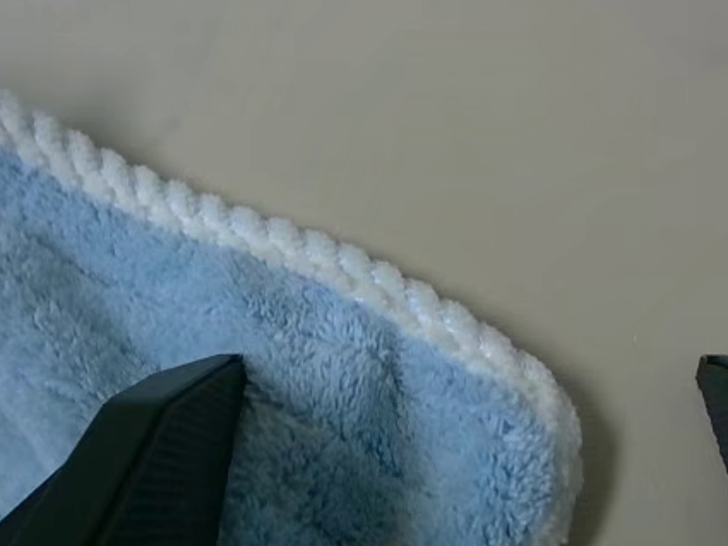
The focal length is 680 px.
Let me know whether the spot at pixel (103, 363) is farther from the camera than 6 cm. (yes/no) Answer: yes
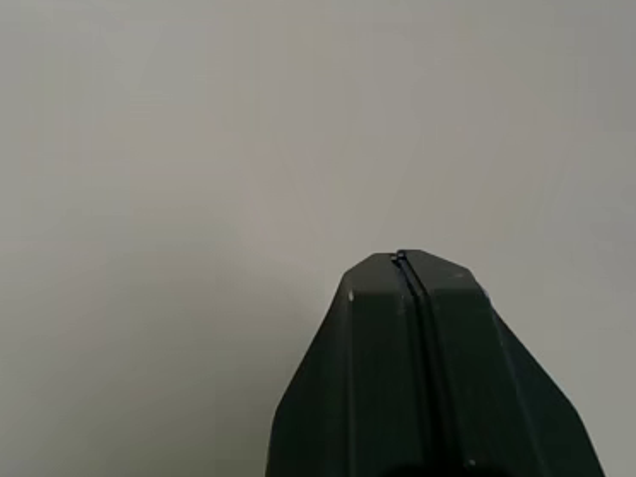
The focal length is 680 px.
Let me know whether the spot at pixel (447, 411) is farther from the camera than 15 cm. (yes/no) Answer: no
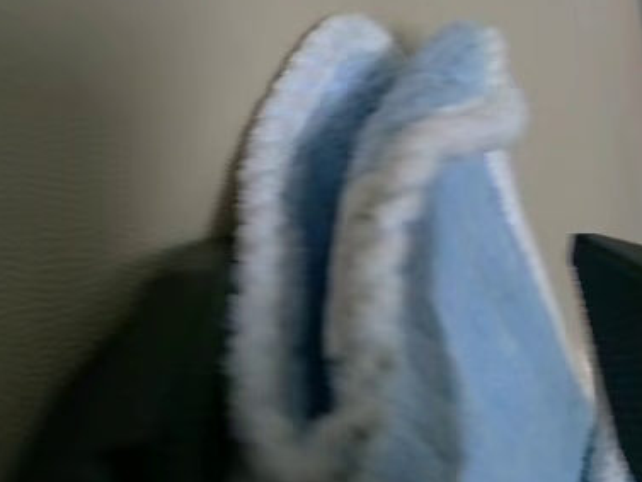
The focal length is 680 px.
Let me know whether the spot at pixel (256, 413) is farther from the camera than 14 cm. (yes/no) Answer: no
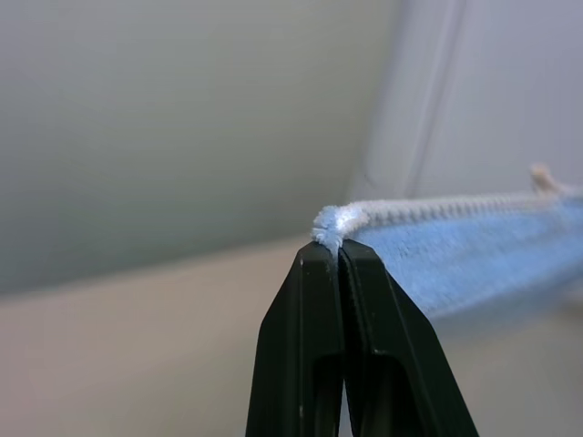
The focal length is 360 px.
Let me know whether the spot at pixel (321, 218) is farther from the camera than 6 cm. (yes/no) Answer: yes
